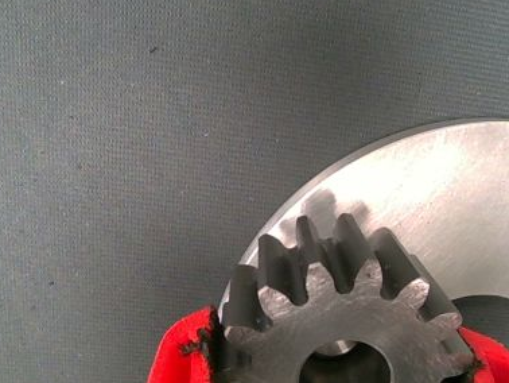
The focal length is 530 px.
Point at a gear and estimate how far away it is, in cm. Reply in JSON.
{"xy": [341, 356], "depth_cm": 9.8}
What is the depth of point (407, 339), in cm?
8.4
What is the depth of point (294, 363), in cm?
8.4
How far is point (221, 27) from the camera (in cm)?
11.2
